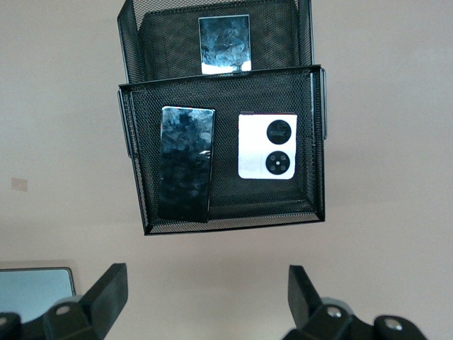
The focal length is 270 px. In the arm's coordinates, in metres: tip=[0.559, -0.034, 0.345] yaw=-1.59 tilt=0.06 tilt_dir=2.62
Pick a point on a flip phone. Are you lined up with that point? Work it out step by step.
Flip phone: pixel (223, 44)
Spot straight below the gripper: (226, 171)
Offset right in the image: about 0.000 m
Offset up in the image: about 0.203 m
Image right, in the arm's axes = (cos(yaw), sin(yaw)) = (cos(-1.59), sin(-1.59)) = (-0.019, -1.000)
Image up, in the arm's axes = (-sin(yaw), cos(yaw)) = (1.000, -0.019)
Move = offset right * image right + offset up * image up = 0.000 * (-0.019, -1.000) + 0.203 * (1.000, -0.019) = (0.203, -0.004) m
Goal = tip + move = (0.559, -0.034) + (0.203, -0.004) = (0.762, -0.038) m
Length of the move = sqrt(0.203^2 + (-0.004)^2) = 0.203 m
Lined up (within 0.02 m)? 0.203 >= 0.02, so no
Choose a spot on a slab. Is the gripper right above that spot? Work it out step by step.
Slab: pixel (185, 163)
Spot straight below the gripper: (226, 171)
Offset right in the image: about -0.051 m
Offset up in the image: about 0.034 m
Image right, in the arm's axes = (cos(yaw), sin(yaw)) = (cos(-1.59), sin(-1.59)) = (-0.019, -1.000)
Image up, in the arm's axes = (-sin(yaw), cos(yaw)) = (1.000, -0.019)
Move = offset right * image right + offset up * image up = -0.051 * (-0.019, -1.000) + 0.034 * (1.000, -0.019) = (0.035, 0.050) m
Goal = tip + move = (0.559, -0.034) + (0.035, 0.050) = (0.594, 0.016) m
Length of the move = sqrt(0.035^2 + 0.050^2) = 0.061 m
Lined up (within 0.02 m)? 0.061 >= 0.02, so no
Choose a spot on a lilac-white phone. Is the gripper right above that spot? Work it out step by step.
Lilac-white phone: pixel (268, 146)
Spot straight below the gripper: (226, 171)
Offset right in the image: about 0.059 m
Offset up in the image: about 0.057 m
Image right, in the arm's axes = (cos(yaw), sin(yaw)) = (cos(-1.59), sin(-1.59)) = (-0.019, -1.000)
Image up, in the arm's axes = (-sin(yaw), cos(yaw)) = (1.000, -0.019)
Move = offset right * image right + offset up * image up = 0.059 * (-0.019, -1.000) + 0.057 * (1.000, -0.019) = (0.056, -0.060) m
Goal = tip + move = (0.559, -0.034) + (0.056, -0.060) = (0.615, -0.094) m
Length of the move = sqrt(0.056^2 + (-0.060)^2) = 0.082 m
Lined up (within 0.02 m)? 0.082 >= 0.02, so no
